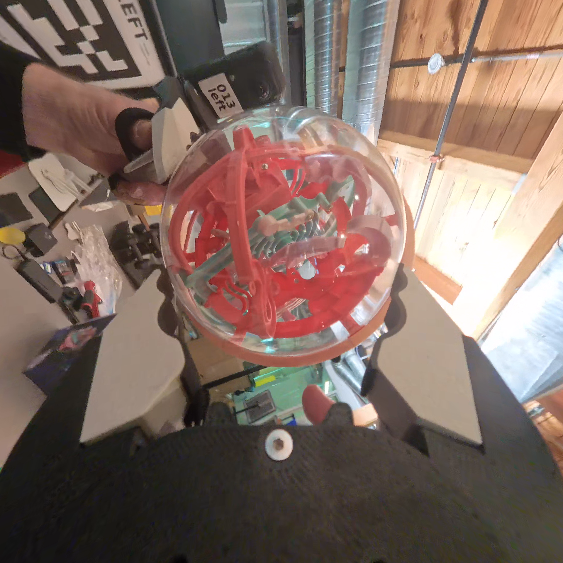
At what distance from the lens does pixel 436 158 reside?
1.870m

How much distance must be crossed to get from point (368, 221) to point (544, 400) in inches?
101.71

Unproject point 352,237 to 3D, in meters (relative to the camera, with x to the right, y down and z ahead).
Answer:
(0.037, -0.023, 0.122)

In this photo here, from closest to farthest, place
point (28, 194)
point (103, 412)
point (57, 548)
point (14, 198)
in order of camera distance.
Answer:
point (57, 548)
point (103, 412)
point (14, 198)
point (28, 194)

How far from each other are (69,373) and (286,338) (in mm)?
87

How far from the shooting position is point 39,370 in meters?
0.547

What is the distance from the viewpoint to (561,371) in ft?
3.809

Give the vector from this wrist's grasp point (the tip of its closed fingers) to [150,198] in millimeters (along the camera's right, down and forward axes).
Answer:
(-126, -64, 74)

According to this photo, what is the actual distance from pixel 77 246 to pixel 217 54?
10.518 ft

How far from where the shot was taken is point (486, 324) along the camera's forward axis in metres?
1.850

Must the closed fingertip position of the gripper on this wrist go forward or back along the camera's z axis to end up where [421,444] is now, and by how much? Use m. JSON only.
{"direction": "back", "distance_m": 0.097}

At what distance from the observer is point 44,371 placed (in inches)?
21.68

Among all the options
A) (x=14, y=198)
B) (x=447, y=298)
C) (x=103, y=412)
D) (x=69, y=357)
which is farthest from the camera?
(x=447, y=298)

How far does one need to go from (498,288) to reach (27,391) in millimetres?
2328

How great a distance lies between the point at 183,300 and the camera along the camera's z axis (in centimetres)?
13.2

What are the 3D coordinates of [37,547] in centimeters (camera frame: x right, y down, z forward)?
(-4.1, 4.5, 4.0)

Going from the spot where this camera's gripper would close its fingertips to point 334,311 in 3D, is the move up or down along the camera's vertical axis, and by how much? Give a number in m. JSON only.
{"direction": "down", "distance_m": 0.031}

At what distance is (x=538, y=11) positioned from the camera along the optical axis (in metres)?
1.469

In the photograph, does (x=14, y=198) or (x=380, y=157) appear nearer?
(x=380, y=157)

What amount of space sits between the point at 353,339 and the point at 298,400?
4.823 m

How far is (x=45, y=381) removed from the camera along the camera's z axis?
22.12 inches

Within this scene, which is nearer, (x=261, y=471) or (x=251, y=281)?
(x=261, y=471)

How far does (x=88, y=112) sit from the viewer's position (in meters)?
0.195

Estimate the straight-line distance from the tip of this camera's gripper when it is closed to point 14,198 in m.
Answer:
0.958

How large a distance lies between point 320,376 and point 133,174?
196.80 inches

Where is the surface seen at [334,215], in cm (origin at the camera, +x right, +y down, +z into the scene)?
(2.7, -3.4, 12.2)

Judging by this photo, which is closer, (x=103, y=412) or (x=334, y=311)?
(x=103, y=412)
